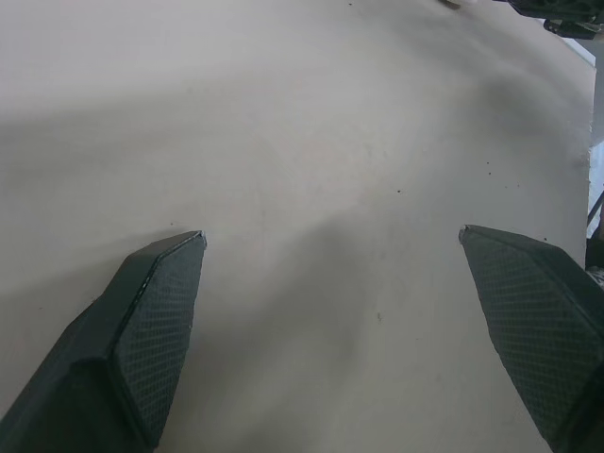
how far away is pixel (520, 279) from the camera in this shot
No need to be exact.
7 cm
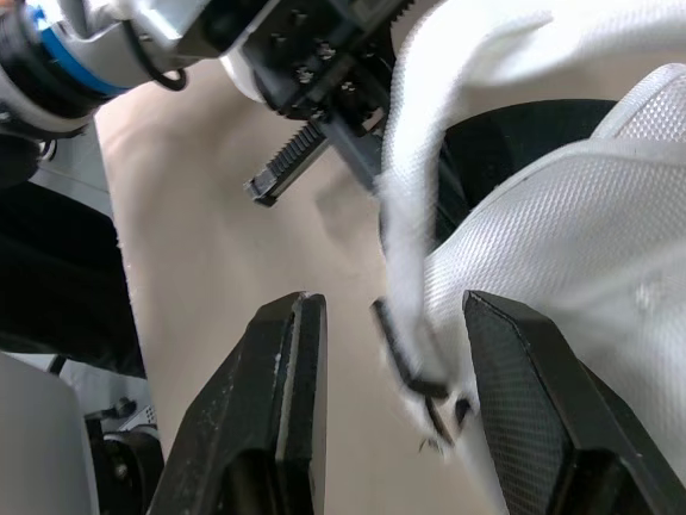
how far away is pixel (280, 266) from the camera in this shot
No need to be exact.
22 cm
